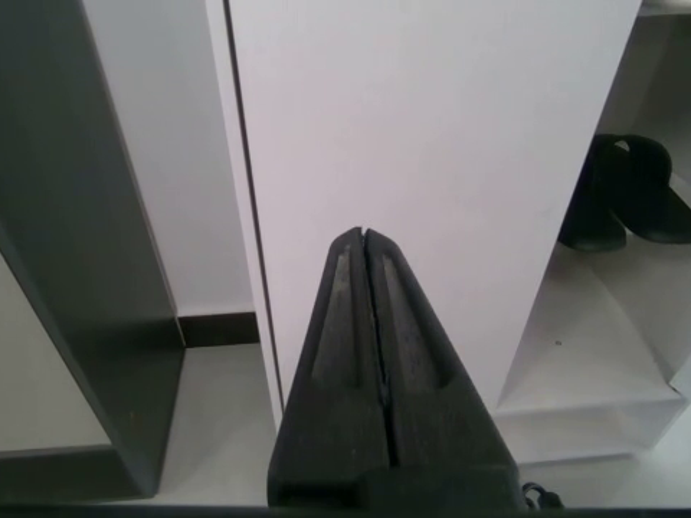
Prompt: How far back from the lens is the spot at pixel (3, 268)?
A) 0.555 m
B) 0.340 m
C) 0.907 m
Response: B) 0.340 m

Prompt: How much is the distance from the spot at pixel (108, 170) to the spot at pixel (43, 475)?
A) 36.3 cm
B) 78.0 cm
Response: A) 36.3 cm

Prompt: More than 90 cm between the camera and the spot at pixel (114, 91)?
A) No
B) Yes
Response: A) No

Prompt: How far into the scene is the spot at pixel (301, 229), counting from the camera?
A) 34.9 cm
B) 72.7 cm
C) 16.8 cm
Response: A) 34.9 cm

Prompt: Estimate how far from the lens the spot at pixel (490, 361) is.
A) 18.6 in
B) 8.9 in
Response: A) 18.6 in

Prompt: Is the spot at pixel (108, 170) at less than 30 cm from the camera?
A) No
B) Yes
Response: A) No

